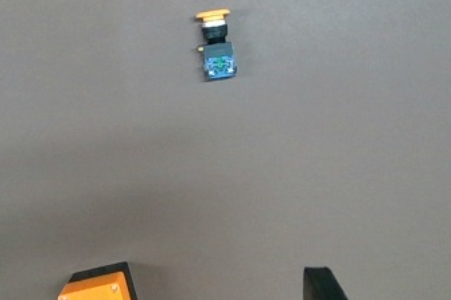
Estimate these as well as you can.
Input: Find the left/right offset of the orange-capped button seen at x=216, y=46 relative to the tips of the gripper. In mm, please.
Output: 50mm right
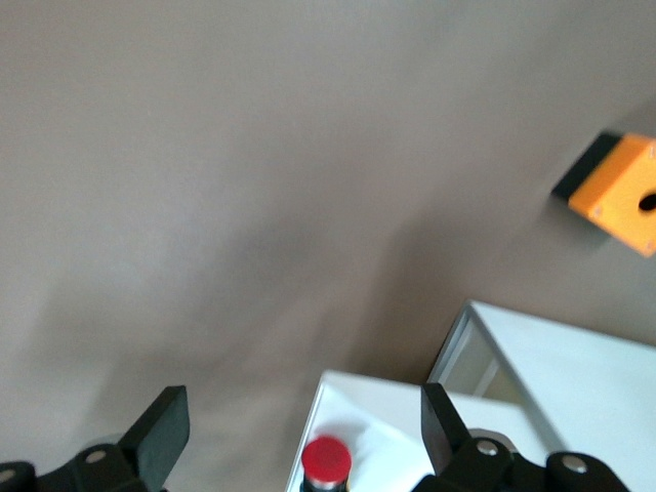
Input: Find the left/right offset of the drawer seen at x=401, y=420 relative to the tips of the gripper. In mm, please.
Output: 61mm right
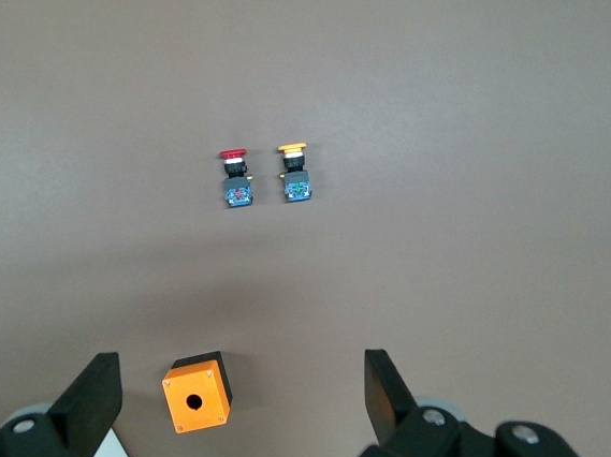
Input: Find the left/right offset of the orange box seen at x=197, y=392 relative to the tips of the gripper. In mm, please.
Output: 83mm left
